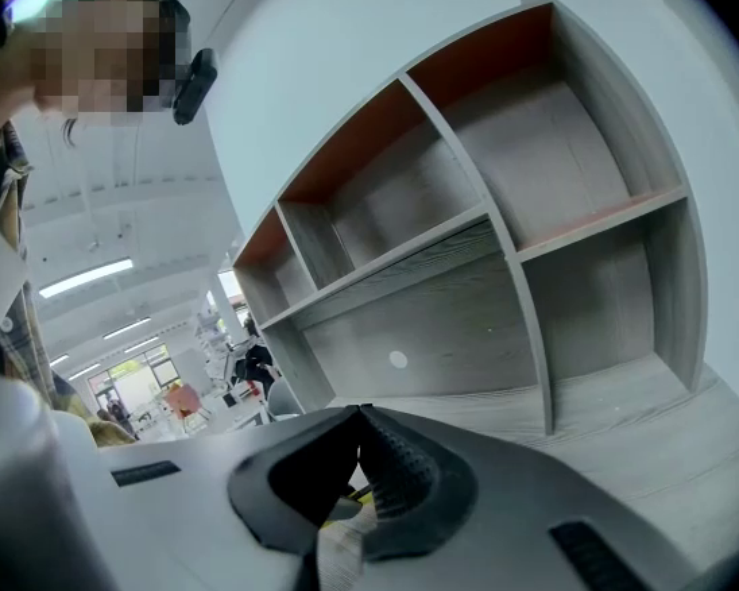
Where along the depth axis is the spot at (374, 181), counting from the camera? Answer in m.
0.39m
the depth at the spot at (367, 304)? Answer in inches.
19in
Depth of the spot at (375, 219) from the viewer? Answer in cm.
41cm
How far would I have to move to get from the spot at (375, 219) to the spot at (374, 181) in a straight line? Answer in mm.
79mm
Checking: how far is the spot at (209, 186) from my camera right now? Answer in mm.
1685mm
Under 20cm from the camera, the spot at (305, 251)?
No
